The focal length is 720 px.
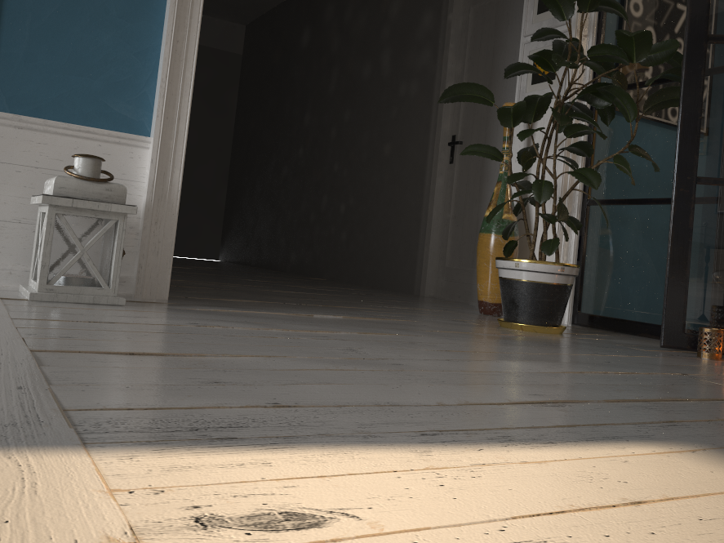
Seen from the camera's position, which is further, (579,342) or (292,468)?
(579,342)

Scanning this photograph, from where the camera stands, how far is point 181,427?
3.06 ft

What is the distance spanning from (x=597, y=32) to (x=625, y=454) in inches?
126

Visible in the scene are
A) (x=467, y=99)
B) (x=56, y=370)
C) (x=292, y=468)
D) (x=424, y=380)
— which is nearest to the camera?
(x=292, y=468)

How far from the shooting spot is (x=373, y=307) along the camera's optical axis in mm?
3468

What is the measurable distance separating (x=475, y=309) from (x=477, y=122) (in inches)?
56.3

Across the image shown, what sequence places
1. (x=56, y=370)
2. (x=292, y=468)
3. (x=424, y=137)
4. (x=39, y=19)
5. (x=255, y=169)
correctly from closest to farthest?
(x=292, y=468), (x=56, y=370), (x=39, y=19), (x=424, y=137), (x=255, y=169)

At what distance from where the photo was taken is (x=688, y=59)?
273 cm

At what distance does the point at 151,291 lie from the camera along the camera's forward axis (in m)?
2.70

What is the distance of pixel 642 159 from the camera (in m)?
3.44

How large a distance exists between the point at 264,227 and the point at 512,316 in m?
5.09

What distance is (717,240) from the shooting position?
271cm

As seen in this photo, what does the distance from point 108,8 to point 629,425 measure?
7.44 feet

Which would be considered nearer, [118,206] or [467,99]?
[118,206]

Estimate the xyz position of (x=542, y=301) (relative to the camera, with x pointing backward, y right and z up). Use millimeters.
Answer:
(-2982, 743, -123)

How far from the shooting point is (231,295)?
3341 mm

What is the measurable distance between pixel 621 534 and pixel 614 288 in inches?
119

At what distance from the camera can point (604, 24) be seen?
370 centimetres

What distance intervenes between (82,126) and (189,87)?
1.38 ft

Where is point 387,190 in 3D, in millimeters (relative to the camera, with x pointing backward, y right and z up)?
(-5660, 199, 638)

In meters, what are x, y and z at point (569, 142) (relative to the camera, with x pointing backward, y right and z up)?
(-3.70, 1.08, 0.67)

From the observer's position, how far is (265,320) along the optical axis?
2.35m

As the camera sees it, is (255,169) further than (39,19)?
Yes
